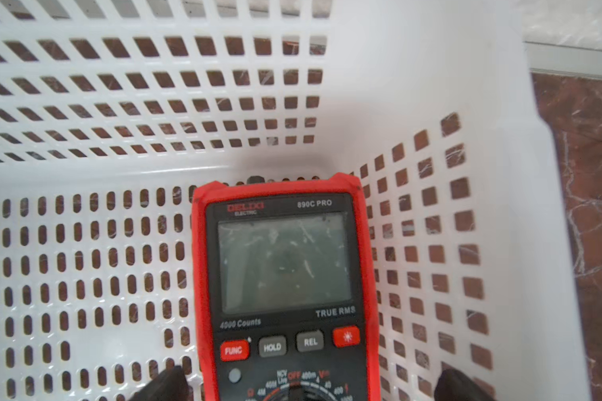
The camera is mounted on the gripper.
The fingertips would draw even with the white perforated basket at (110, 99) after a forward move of 0.07 meters.
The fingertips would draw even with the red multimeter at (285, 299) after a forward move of 0.03 meters.
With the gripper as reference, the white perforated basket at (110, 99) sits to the left.
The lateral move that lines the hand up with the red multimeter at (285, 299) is 0.01 meters left.
